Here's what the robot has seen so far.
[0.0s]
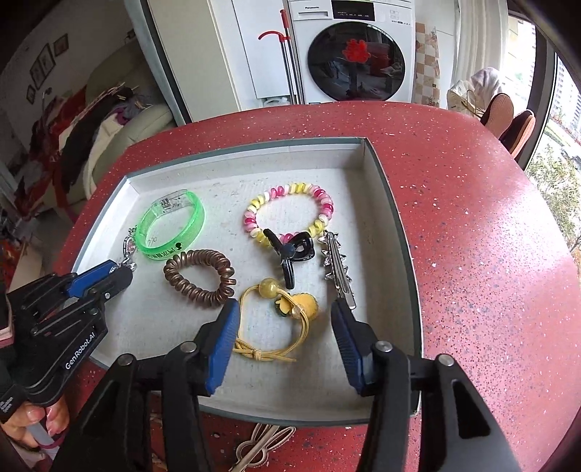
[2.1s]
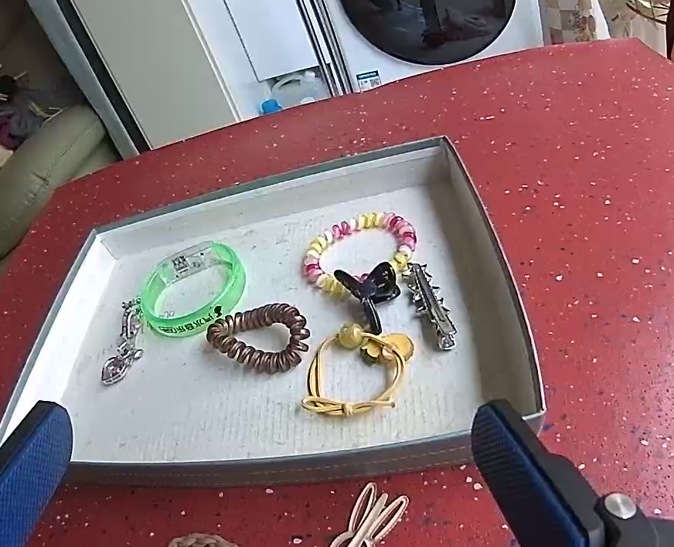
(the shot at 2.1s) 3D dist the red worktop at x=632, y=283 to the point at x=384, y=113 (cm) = 29
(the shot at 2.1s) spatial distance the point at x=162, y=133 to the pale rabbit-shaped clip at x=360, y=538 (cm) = 116
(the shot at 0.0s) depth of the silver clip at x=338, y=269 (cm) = 14
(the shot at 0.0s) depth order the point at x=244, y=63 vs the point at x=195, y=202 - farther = point at x=244, y=63
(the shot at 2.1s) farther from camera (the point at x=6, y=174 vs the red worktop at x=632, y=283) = point at x=6, y=174
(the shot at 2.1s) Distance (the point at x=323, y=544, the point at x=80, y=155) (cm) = 109
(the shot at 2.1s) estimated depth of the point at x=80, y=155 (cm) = 99
